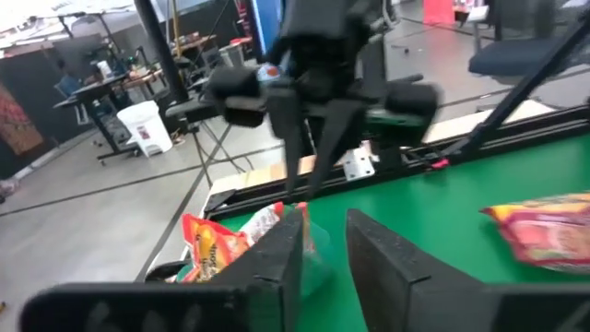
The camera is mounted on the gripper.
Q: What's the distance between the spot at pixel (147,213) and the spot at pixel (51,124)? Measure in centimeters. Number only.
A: 352.9
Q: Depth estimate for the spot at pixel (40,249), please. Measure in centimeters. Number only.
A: 244.2
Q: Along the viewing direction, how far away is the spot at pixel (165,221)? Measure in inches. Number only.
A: 90.4
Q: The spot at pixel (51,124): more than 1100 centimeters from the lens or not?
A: Nope
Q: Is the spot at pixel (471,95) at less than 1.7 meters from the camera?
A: Nope
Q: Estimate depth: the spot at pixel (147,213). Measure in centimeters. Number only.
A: 249.7
